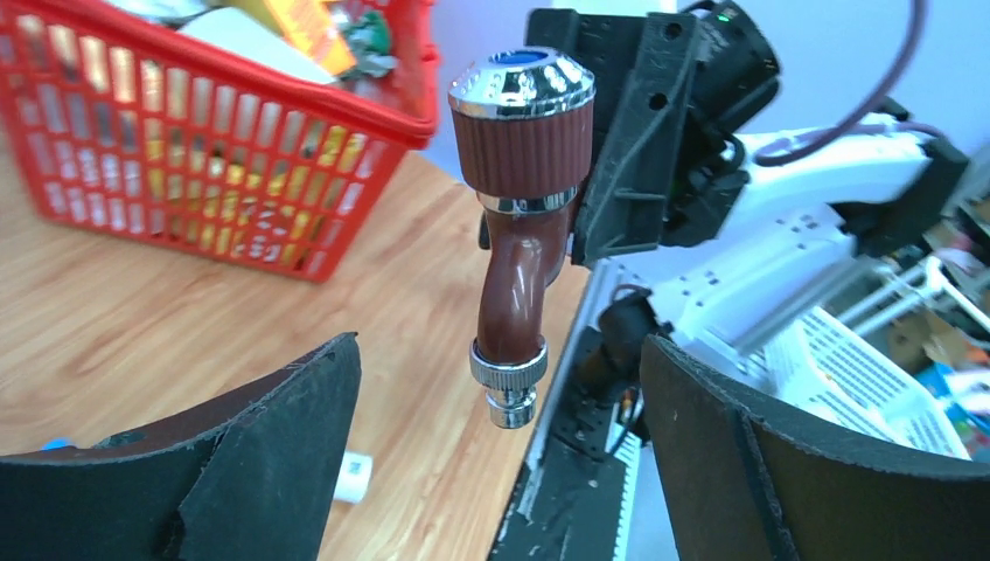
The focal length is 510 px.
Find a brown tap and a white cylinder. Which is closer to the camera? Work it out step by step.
Brown tap: pixel (521, 98), depth: about 11.6 cm
White cylinder: pixel (355, 466), depth: about 39.8 cm
Depths: 11.6 < 39.8
Closer: brown tap
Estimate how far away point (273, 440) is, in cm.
9.1
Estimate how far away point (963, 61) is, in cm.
59.1
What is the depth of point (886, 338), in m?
3.62
